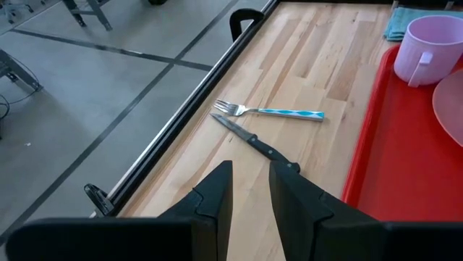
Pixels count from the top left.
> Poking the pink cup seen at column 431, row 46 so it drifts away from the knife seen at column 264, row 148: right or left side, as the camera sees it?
Left.
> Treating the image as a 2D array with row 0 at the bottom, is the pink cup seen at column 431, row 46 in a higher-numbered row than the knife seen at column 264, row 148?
Yes.
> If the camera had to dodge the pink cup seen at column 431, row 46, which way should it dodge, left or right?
Left.
